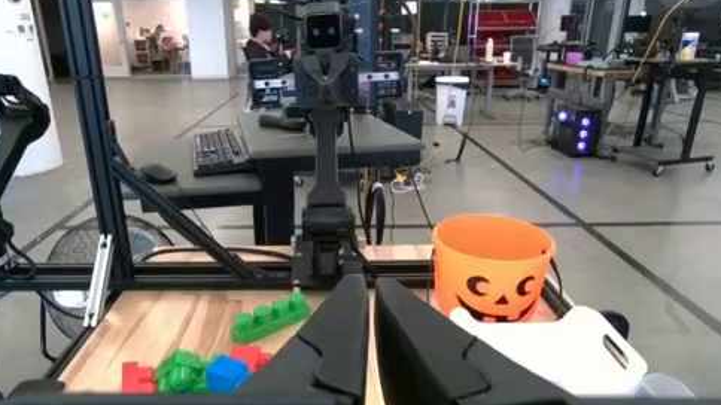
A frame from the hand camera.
1. How far off is the spot at pixel (45, 183) from whoever took this picture?
About 3.55 m.
2. From the camera's viewpoint, is the spot at pixel (523, 30) closer in than the spot at pixel (717, 197)?
No.
3. depth of the spot at pixel (189, 233)
About 0.78 m.
4. What's the length of the vector from the spot at pixel (45, 183) to the spot at pixel (712, 142)?
About 6.49 m.
5. Need depth of the spot at pixel (516, 191) from the camera.
About 4.01 m.
6. Depth to the spot at pixel (712, 142), please.
About 5.46 m.
